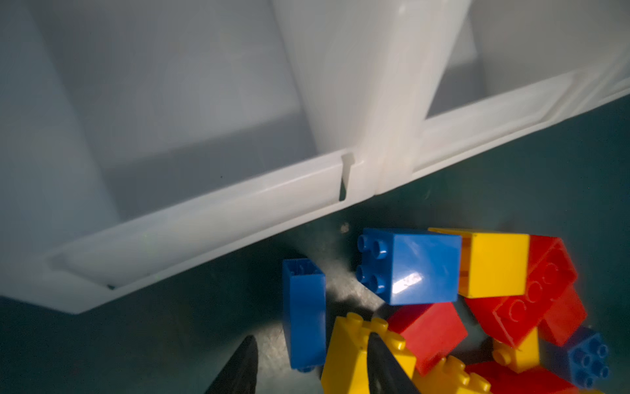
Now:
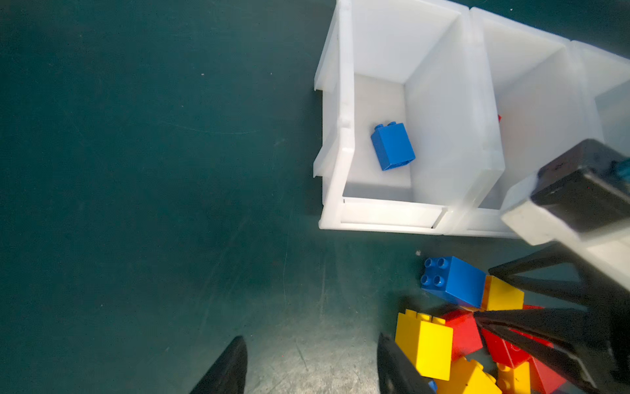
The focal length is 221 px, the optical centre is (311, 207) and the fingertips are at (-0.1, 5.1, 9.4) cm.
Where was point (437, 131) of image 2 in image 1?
out of view
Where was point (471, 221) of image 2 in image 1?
[419, 152]
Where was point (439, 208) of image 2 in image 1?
[337, 161]
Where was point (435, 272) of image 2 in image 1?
[371, 266]
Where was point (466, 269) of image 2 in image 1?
[423, 246]
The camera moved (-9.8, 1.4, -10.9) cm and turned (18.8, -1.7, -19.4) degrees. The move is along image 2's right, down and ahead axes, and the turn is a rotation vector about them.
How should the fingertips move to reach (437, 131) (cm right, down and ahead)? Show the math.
In image 1: out of view, so can't triangulate
Depth by eye ≈ 20.5 cm
Right of the camera ≈ 11.7 cm
Down from the camera ≈ -6.6 cm
From the fingertips = (right, down, depth) − fingertips = (11.7, -6.6, 20.5) − (-0.1, 5.1, 9.4) = (11.8, -11.7, 11.1) cm
Would closing now pinch that exact spot? no
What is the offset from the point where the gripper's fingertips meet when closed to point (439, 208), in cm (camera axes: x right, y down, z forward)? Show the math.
In image 1: (337, 161)
Lens distortion: small
Corrected for the turn = (337, 161) rotated by (-18.8, 1.7, 19.4) degrees = (345, 245)
Parallax in x = 345 − 439 = -94 px
Pixels from centre = 345 − 311 = 34 px
Depth = (focal length × move right − pixels from centre × move ahead) ÷ parallax = (221 × (-9.8) − 34 × (-10.9)) ÷ (-94) = (-2165.8 − (-370.6)) ÷ (-94) = -1795.2 ÷ (-94) = 19.1 cm
Right of the camera = (x − centre x) × depth ÷ focal length = (439 − 311) × 19.1 ÷ 221 = 11.1 cm
Down from the camera = (y − centre y) × depth ÷ focal length = (208 − 207) × 19.1 ÷ 221 = 0.1 cm
From the fingertips = (right, down, depth) − fingertips = (11.1, 0.1, 19.1) − (-0.1, 5.1, 9.4) = (11.2, -5.0, 9.7) cm
Would closing now pinch that exact spot? no
